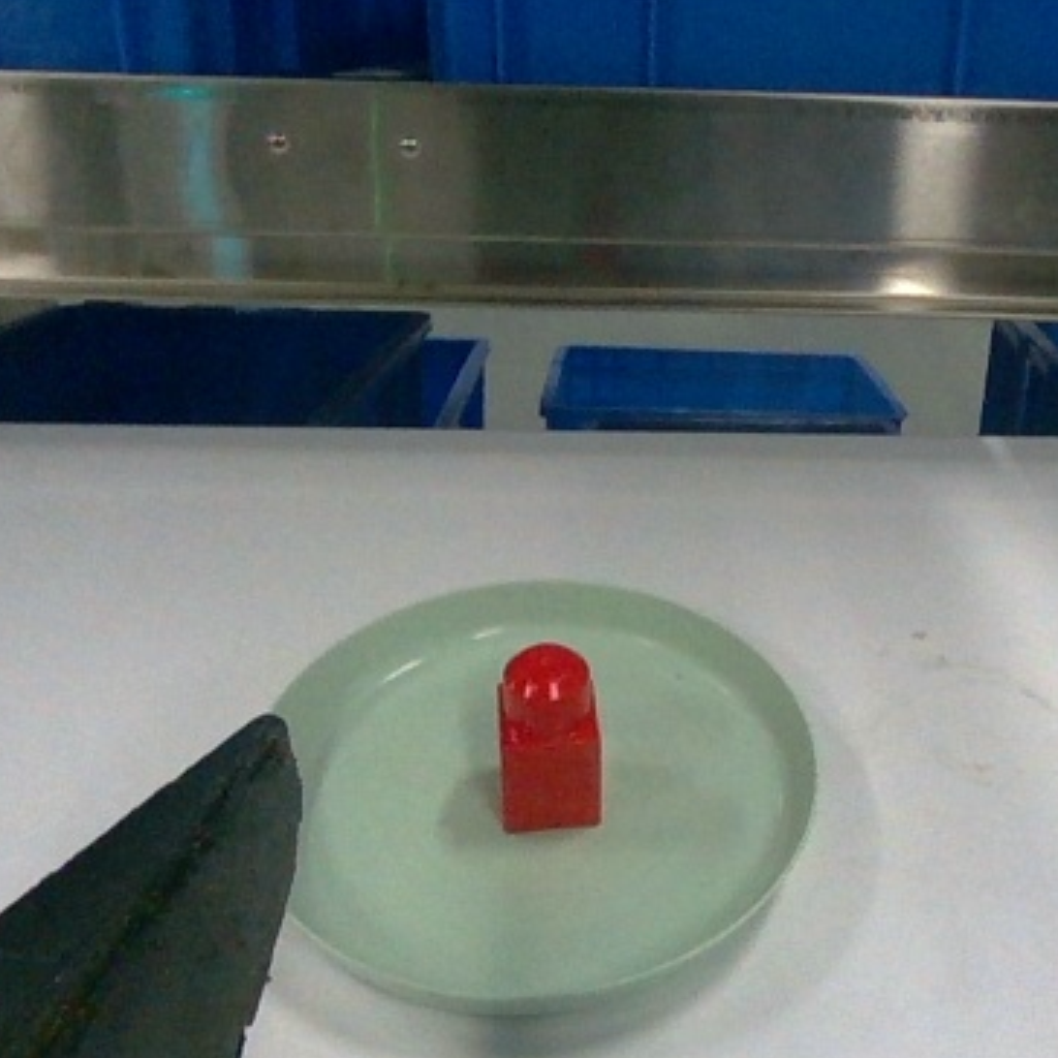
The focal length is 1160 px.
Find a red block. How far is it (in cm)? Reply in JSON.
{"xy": [547, 693], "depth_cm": 33.9}
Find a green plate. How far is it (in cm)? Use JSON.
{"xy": [469, 917], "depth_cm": 33.3}
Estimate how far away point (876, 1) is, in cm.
48.9
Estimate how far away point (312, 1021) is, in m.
0.306
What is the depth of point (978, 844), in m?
0.365
